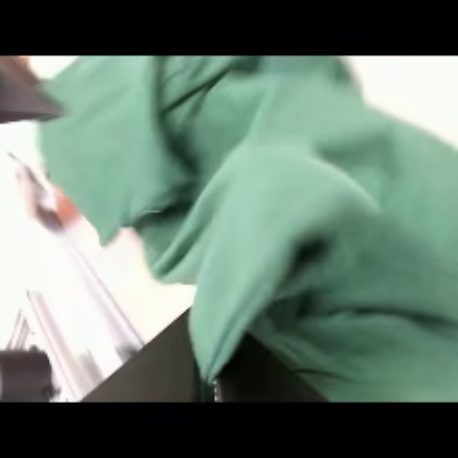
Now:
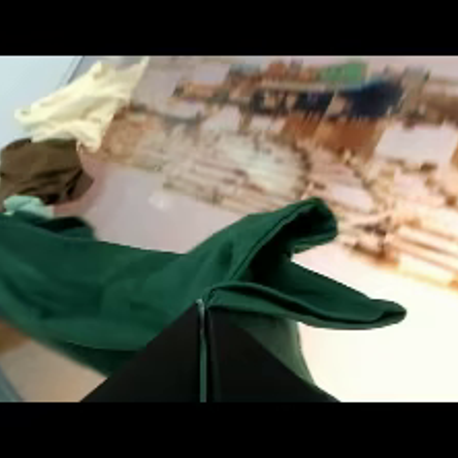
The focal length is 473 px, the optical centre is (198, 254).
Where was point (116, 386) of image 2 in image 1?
on the gripper
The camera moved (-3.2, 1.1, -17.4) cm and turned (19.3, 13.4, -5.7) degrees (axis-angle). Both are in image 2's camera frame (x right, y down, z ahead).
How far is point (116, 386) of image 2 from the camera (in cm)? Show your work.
Same point in image 1: it moves with the camera, so can't triangulate
Estimated depth: about 12.8 cm
